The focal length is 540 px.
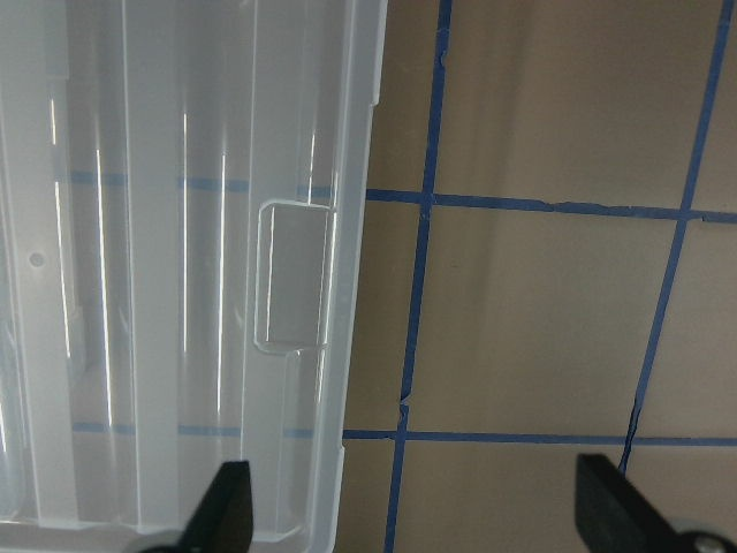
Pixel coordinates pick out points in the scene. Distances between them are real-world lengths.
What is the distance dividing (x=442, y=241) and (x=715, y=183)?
0.253 meters

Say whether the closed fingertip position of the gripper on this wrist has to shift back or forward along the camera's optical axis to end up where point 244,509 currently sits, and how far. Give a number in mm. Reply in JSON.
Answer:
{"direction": "back", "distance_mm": 22}

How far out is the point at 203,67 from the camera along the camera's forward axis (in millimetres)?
426

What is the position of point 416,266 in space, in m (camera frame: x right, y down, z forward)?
(0.041, -0.009, 0.487)

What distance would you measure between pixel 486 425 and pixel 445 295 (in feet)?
0.487

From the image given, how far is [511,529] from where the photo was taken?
58.4 centimetres

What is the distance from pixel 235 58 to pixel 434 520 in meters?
0.491

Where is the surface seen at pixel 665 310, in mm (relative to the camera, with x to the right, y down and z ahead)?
(284, 33, 517)

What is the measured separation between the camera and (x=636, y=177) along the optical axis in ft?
1.563

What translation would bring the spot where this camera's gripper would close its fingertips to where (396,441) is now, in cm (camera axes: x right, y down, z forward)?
(1.4, 10.9, 38.1)

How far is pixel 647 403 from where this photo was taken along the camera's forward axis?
547mm

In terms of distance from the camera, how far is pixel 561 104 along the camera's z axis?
1.487 feet

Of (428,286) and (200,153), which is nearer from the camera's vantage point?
(200,153)

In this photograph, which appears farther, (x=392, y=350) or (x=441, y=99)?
(x=392, y=350)

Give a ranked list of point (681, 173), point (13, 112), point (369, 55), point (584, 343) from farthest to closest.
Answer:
point (584, 343), point (681, 173), point (13, 112), point (369, 55)

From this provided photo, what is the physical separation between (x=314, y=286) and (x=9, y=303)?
0.813 feet

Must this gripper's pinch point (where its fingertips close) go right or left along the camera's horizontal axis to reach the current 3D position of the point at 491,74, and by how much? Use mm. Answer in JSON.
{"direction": "right", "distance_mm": 88}

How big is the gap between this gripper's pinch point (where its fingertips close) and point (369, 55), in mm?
202

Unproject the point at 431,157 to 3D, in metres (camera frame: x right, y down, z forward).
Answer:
(0.052, -0.102, 0.459)

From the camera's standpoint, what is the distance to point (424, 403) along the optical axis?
530 millimetres

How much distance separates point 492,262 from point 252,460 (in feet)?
0.983

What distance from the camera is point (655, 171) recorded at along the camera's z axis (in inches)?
18.74

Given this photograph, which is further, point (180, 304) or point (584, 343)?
point (584, 343)

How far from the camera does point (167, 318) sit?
486 millimetres

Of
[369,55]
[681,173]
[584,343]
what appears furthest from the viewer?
[584,343]

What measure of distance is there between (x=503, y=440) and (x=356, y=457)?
152 millimetres

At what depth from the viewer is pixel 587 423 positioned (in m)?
0.549
